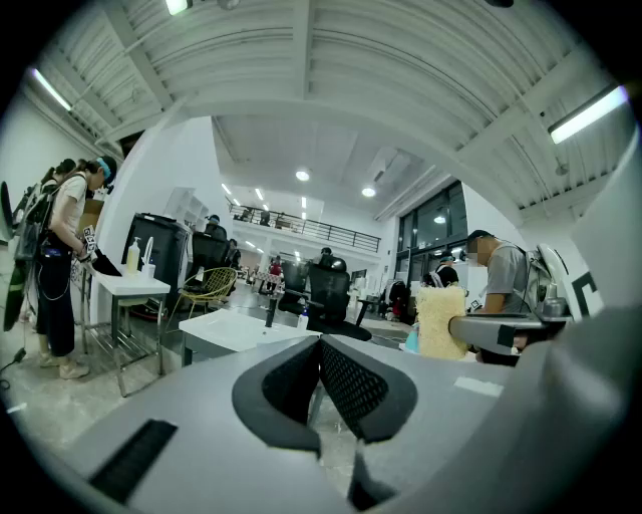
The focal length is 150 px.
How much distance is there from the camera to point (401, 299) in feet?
14.291

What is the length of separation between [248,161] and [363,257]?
672.0 cm

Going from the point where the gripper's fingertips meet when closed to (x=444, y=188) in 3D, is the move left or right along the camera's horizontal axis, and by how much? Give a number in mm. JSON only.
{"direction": "right", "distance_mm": 3856}

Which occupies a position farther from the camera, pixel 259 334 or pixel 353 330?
pixel 353 330

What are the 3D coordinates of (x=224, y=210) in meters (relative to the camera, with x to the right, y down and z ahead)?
(-2.757, -1.428, 3.899)

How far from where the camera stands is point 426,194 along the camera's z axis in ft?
13.303

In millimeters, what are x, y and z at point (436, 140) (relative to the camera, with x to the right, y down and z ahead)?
(1253, -1271, 1122)

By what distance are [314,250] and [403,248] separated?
3.527 m

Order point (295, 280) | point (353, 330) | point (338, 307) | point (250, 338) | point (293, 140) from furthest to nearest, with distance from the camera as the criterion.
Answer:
point (293, 140)
point (295, 280)
point (338, 307)
point (353, 330)
point (250, 338)

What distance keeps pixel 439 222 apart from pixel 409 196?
151.7 centimetres

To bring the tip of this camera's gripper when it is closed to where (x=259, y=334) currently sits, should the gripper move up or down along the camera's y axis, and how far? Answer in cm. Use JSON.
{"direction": "down", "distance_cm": 34.2}

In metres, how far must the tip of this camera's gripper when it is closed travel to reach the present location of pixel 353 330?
1.345

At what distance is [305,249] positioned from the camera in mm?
6331

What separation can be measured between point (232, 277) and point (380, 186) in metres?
6.166

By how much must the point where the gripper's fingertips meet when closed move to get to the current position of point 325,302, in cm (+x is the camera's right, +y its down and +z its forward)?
(5.7, 38.4, 138.6)

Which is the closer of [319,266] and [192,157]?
[319,266]

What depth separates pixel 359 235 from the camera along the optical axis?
256.50 inches

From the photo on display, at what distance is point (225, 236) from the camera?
58.08 inches

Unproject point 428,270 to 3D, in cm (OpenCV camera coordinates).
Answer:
(318.1, 32.6, 384.5)

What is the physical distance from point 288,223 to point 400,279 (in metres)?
4.980

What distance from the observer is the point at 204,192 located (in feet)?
9.140

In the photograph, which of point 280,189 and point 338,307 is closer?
point 338,307

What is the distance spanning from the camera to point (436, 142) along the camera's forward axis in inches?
44.08

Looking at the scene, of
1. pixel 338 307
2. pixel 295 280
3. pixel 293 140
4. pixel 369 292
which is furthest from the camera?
pixel 369 292

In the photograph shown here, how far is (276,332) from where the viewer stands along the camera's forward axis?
795 mm

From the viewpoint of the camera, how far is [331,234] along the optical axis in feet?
21.197

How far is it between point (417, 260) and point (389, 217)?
2491 millimetres
